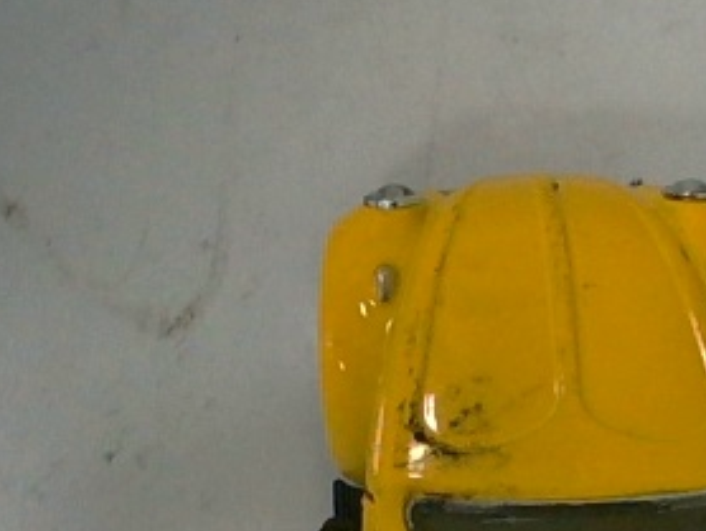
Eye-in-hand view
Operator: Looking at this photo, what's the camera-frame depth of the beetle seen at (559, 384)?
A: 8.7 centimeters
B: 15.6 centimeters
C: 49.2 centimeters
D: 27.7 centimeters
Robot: A
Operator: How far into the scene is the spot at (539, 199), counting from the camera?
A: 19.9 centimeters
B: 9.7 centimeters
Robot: B
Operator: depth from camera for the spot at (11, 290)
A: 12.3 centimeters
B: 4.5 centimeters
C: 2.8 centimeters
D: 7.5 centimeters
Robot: A
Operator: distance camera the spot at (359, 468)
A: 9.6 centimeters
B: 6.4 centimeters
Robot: A
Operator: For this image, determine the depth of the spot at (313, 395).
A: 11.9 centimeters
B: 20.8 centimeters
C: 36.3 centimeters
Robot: A
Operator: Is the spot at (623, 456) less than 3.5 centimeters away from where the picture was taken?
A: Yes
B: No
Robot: B
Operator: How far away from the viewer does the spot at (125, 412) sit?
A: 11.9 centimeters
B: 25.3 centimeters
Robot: A
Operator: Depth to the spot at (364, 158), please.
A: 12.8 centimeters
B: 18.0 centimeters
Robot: A
